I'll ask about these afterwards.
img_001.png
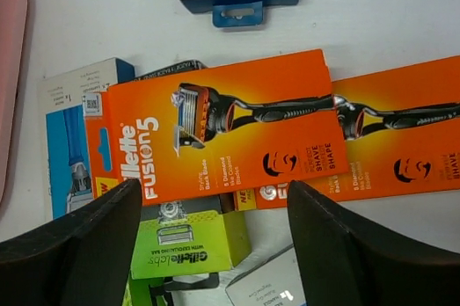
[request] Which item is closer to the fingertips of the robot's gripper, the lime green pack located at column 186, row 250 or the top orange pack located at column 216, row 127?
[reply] top orange pack
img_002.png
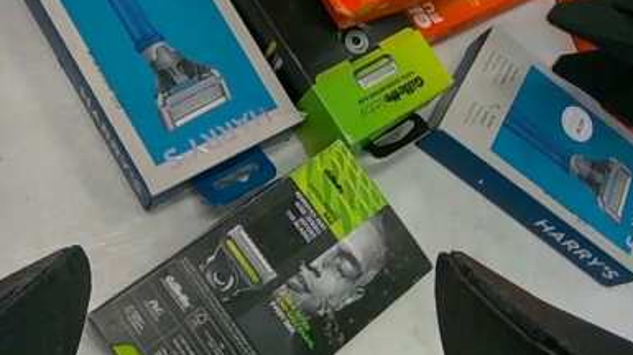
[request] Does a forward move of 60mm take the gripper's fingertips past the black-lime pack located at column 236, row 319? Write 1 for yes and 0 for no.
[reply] 0
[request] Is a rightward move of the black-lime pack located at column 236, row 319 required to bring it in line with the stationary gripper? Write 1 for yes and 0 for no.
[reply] 1
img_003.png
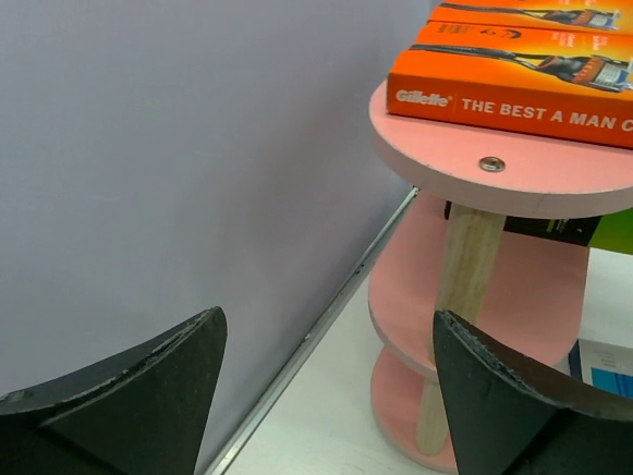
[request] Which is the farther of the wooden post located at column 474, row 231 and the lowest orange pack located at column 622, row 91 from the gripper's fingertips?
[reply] lowest orange pack
